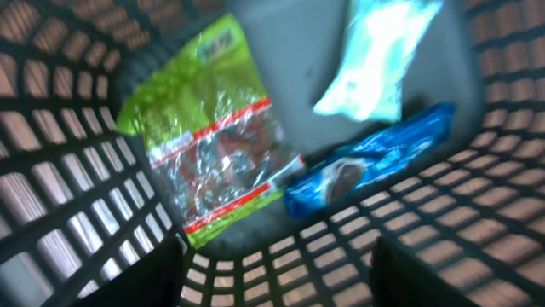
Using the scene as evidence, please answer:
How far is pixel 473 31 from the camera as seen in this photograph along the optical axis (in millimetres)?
283

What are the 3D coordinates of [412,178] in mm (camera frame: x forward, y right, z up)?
(291, 146, -25)

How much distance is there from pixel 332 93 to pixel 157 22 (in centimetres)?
16.5

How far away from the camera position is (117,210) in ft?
0.668

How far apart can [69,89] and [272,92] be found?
17.1 cm

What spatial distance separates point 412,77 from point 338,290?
0.231 meters

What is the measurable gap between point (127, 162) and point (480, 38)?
14.31 inches

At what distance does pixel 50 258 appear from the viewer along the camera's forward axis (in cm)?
13.9

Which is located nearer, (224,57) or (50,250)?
(50,250)

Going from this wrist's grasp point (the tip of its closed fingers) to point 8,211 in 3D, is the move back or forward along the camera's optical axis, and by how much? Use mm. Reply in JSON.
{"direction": "forward", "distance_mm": 35}

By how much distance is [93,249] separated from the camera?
0.167 meters

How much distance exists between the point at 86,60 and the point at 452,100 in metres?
0.356

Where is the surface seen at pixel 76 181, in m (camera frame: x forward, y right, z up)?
(0.178, -0.128, -0.017)

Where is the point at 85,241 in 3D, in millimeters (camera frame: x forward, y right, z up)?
(164, -113, -52)

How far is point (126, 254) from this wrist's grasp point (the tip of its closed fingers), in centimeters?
14.7

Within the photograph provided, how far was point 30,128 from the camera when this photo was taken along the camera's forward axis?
161 millimetres

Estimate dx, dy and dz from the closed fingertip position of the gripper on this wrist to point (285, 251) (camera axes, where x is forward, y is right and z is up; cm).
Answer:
(17.6, 1.2, -6.2)

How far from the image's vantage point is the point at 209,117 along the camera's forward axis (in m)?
0.248

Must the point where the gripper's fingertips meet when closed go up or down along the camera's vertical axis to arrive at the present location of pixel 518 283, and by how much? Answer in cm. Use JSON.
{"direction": "down", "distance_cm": 4.1}

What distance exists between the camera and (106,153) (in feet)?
0.721

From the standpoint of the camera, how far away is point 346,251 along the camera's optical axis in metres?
0.238

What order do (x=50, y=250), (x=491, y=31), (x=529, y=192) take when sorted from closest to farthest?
1. (x=50, y=250)
2. (x=529, y=192)
3. (x=491, y=31)

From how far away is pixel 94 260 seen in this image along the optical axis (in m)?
0.164

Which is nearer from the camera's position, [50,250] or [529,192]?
[50,250]

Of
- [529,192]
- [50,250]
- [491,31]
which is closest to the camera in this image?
[50,250]

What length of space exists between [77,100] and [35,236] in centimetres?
11.3

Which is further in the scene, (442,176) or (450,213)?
(442,176)
